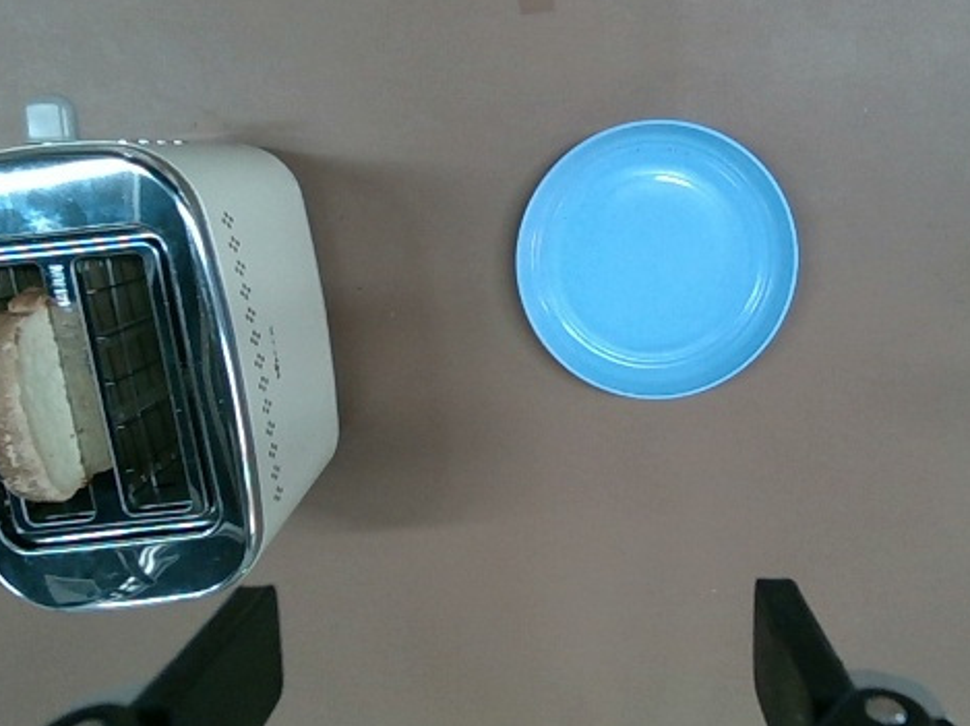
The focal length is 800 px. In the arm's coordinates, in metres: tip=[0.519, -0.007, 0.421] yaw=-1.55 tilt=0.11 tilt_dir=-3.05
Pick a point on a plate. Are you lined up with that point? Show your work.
Plate: at (656, 245)
Going straight down, the gripper lands at: (554, 268)
Offset right in the image ≈ 0.073 m
Offset up in the image ≈ 0.015 m
Image right, in the arm's axes = (cos(yaw), sin(yaw)) = (cos(-1.55), sin(-1.55)) = (0.021, -1.000)
Image up, in the arm's axes = (-sin(yaw), cos(yaw)) = (1.000, 0.021)
Move = offset right × image right + offset up × image up = 0.073 × (0.021, -1.000) + 0.015 × (1.000, 0.021) = (0.017, -0.073) m
Goal = tip + move = (0.519, -0.007) + (0.017, -0.073) = (0.536, -0.080) m
Distance to move = √(0.017² + (-0.073)²) = 0.075 m
Lined up (within 0.02 m)? 0.075 ≥ 0.02, so no
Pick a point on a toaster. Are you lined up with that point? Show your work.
Toaster: at (174, 245)
Going straight down, the gripper lands at: (554, 268)
Offset right in the image ≈ -0.186 m
Offset up in the image ≈ 0.045 m
Image right, in the arm's axes = (cos(yaw), sin(yaw)) = (cos(-1.55), sin(-1.55)) = (0.021, -1.000)
Image up, in the arm's axes = (-sin(yaw), cos(yaw)) = (1.000, 0.021)
Move = offset right × image right + offset up × image up = -0.186 × (0.021, -1.000) + 0.045 × (1.000, 0.021) = (0.041, 0.187) m
Goal = tip + move = (0.519, -0.007) + (0.041, 0.187) = (0.560, 0.180) m
Distance to move = √(0.041² + 0.187²) = 0.191 m
Lined up (within 0.02 m)? 0.191 ≥ 0.02, so no
